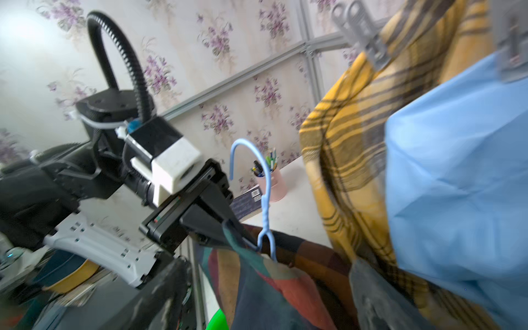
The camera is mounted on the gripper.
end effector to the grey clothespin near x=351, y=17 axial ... 85 mm
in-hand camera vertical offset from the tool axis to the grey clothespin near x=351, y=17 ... Up by 114 mm
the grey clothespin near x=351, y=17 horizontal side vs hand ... Right
